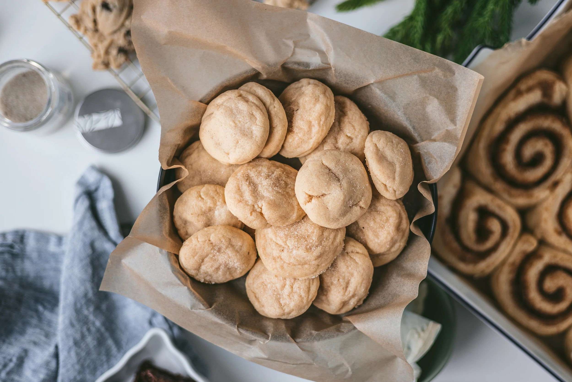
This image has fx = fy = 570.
**How far would I have to move to get from the cinnamon roll @ (473, 227) to the bowl of cookies @ (293, 197) in a straight line in inches? A rough figure will do.**
7

**Would a 5.7 in slot accommodate the cinnamon roll @ (473, 227) widthwise? Answer yes or no.**
Yes

**How far does the silver metal lid @ (115, 129) lie from the point of view of this shot in inches? A rough figure will do.**
21

